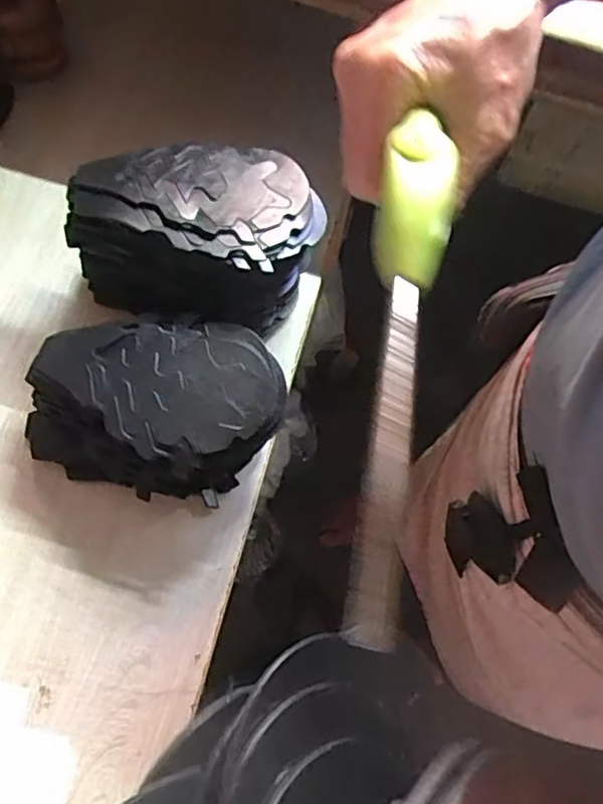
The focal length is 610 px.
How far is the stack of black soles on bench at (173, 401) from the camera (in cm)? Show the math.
Endpoints: (27, 416), (284, 416)
Physical size ≈ 20.8 cm
Apparent size = 284 − 27 = 257 px
Depth = focal length × physical size / apparent size = 610 × 20.8 / 257 = 49.4 cm
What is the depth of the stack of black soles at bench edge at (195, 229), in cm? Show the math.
Endpoints: (64, 229), (326, 229)
Physical size ≈ 22.9 cm
Apparent size = 326 − 64 = 262 px
Depth = focal length × physical size / apparent size = 610 × 22.9 / 262 = 53.3 cm
